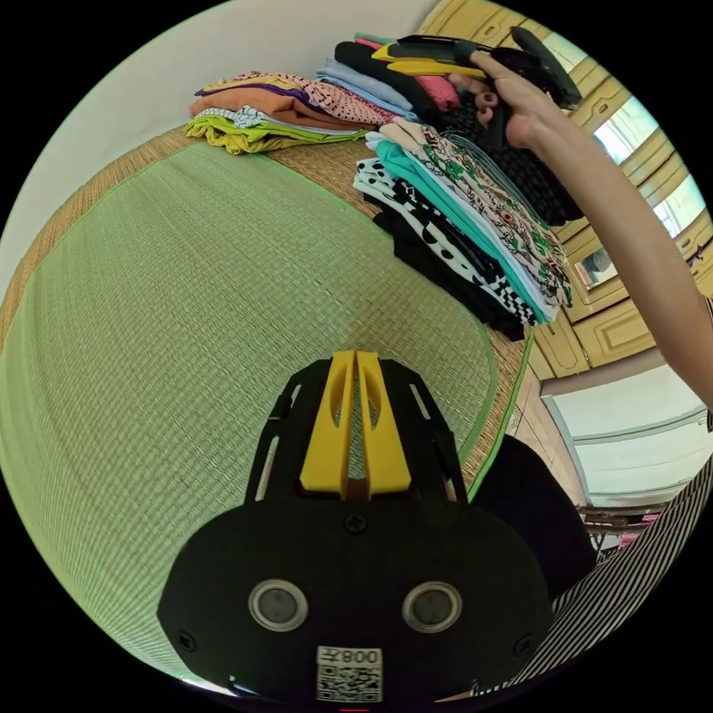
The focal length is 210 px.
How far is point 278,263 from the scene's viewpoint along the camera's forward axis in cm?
22.5

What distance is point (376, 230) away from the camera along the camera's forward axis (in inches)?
11.41

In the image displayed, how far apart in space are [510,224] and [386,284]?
209 mm

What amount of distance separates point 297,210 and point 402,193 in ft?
0.54

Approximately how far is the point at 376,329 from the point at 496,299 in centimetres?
19.7

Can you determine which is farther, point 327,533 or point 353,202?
point 353,202

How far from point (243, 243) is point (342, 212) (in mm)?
153

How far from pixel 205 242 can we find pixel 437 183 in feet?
1.04

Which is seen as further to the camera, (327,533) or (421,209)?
(421,209)

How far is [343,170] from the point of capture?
0.32 meters

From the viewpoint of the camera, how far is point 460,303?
11.55 inches

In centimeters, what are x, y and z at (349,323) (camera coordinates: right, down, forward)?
(-0.7, -3.6, 23.0)

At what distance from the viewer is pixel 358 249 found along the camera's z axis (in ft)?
0.87

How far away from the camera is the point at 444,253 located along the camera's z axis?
290 mm

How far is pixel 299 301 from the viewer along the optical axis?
0.719 feet

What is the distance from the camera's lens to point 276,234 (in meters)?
0.24

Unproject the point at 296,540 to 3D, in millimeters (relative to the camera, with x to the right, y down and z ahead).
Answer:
(-15, 47, 41)

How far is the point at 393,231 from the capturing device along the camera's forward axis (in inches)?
11.20

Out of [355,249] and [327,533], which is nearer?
[327,533]

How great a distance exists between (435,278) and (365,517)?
11.91 inches

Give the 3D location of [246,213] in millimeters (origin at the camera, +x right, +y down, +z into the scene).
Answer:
(-150, -196, 233)
